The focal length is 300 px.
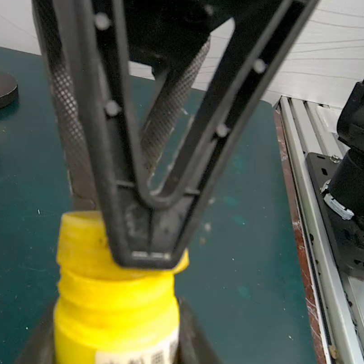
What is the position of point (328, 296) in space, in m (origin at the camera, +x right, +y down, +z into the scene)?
(0.128, 0.096, 0.325)

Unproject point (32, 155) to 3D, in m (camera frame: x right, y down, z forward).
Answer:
(-0.195, -0.032, 0.364)

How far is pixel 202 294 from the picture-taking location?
28.6cm

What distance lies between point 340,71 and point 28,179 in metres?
0.575

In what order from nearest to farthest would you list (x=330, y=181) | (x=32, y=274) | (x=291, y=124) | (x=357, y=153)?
(x=32, y=274)
(x=357, y=153)
(x=330, y=181)
(x=291, y=124)

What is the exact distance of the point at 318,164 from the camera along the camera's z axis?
1.539ft

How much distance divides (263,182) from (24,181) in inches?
11.87

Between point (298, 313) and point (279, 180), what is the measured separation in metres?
0.179

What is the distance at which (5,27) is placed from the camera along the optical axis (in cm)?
63.2

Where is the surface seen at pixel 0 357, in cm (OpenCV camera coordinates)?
(-12.9, 11.6, 20.6)

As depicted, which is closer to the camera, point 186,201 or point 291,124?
point 186,201

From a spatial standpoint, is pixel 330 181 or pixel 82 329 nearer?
pixel 82 329

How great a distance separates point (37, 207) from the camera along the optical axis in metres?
0.306

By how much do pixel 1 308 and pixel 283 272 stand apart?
0.256 metres

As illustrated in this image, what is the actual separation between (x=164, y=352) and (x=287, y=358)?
224 millimetres

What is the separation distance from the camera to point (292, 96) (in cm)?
64.4

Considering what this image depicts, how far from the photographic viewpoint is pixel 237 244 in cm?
34.1

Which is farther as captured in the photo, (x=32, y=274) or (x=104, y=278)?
(x=32, y=274)

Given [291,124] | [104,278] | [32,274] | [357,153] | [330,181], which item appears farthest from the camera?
[291,124]

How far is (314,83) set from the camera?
62.7 centimetres

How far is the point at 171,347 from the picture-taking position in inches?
3.05

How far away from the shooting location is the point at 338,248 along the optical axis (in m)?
0.352
